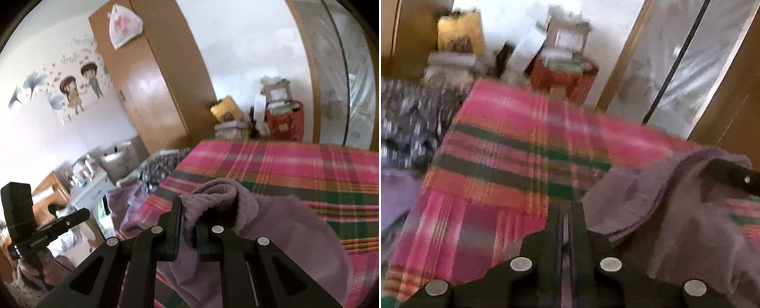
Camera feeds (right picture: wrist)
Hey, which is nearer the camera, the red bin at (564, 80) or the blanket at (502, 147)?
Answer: the blanket
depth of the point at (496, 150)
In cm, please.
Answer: 36.7 centimetres
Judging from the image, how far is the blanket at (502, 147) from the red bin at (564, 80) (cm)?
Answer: 86.3 centimetres
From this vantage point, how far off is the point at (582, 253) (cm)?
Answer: 8.8 centimetres
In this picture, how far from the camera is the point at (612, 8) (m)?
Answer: 1.229 metres
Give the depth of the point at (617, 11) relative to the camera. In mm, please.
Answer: 1238 millimetres
